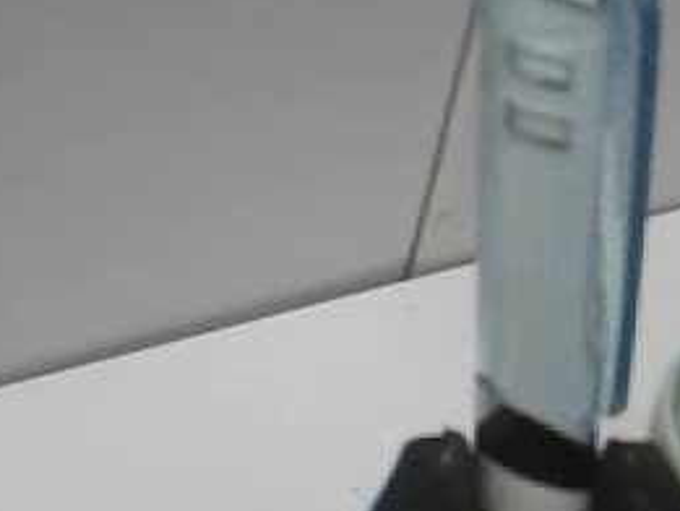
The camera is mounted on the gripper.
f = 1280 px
which is nearer, point 272,222 or point 84,9 point 84,9
I'm trying to tell which is farther from the camera, point 100,92 or the pen near 543,267. point 100,92
At what distance from the camera does point 147,319 appear? Roughly is fine. Don't use digits. four hundred two millimetres
